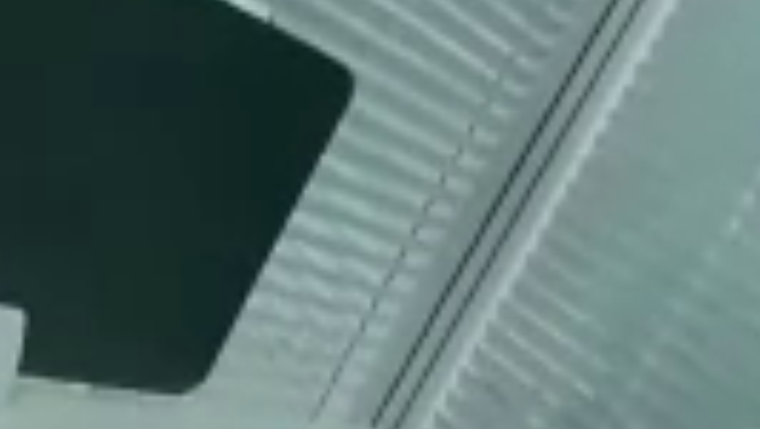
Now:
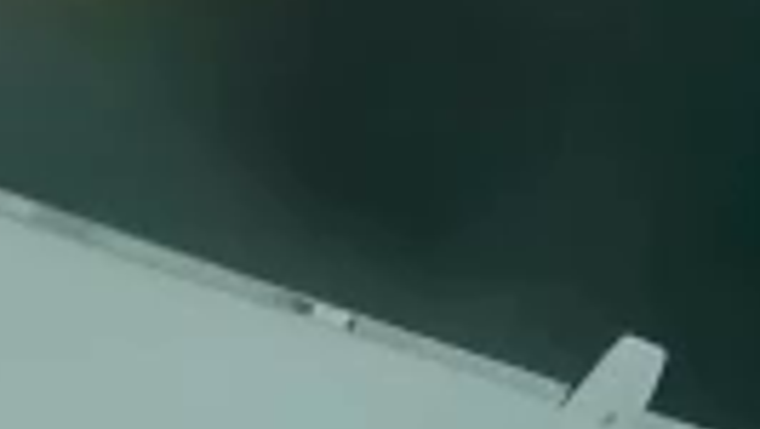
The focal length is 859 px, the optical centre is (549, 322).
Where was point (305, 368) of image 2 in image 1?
out of view
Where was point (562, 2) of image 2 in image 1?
out of view
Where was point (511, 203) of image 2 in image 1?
out of view
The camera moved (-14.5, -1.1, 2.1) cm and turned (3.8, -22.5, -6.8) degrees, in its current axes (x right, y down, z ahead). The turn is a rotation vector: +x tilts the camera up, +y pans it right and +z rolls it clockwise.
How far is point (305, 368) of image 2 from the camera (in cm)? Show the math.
In image 1: out of view, so can't triangulate
Estimated depth ≈ 35.6 cm
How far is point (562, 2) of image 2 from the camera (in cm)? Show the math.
In image 1: out of view, so can't triangulate
Estimated depth ≈ 35.4 cm
